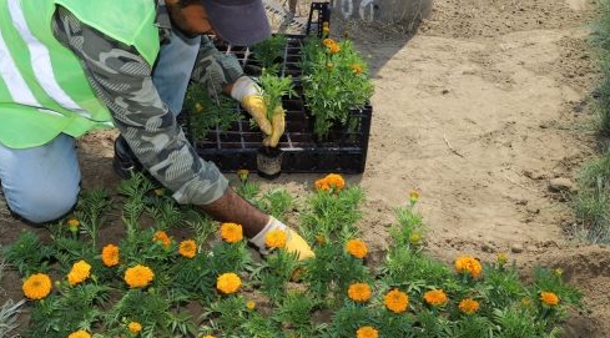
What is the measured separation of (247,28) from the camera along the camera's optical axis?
271 centimetres

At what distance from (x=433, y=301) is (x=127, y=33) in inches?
60.9

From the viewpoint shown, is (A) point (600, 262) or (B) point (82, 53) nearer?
(B) point (82, 53)

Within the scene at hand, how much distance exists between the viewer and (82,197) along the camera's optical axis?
147 inches

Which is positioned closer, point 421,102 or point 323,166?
point 323,166

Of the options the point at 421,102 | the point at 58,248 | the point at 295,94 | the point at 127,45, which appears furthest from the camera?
the point at 421,102

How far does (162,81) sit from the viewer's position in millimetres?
3923

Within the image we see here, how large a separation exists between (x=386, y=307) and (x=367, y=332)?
9.3 inches

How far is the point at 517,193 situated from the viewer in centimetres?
426

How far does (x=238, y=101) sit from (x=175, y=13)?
1.40 meters

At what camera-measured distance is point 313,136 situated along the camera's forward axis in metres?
4.27

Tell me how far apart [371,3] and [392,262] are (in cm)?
303

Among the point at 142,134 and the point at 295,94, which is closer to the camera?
the point at 142,134

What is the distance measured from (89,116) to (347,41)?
63.6 inches

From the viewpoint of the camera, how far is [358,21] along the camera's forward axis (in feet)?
19.8

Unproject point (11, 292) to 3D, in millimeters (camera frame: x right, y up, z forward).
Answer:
(-1251, -528, 3310)

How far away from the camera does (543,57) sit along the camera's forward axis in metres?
5.66

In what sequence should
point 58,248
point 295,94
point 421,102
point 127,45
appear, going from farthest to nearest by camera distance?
1. point 421,102
2. point 295,94
3. point 58,248
4. point 127,45

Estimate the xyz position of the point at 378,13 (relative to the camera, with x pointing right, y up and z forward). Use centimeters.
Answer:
(56, 118, 597)

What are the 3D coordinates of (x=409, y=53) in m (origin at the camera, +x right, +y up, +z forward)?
(0.75, 0.83, 5.66)

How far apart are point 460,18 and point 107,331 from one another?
163 inches

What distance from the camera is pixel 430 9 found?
6181mm

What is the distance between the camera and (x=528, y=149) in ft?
15.2
